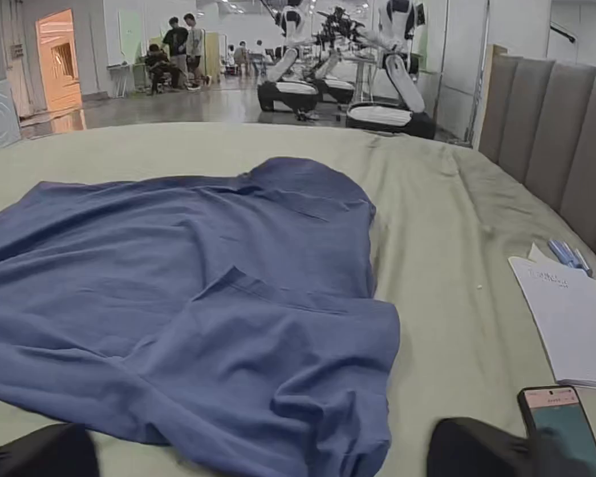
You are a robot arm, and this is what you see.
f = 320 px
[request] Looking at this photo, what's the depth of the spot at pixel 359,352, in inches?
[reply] It's roughly 9.2 in from the lens.
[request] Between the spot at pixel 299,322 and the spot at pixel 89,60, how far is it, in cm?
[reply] I'd say 809.0 cm.
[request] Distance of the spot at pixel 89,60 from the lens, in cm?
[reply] It's 556.0 cm away.
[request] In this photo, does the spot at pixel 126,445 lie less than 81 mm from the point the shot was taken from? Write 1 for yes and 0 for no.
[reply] 0
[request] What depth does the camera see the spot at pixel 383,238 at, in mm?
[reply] 422 mm or so.
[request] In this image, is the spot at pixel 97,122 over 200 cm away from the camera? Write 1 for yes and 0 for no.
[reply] 1
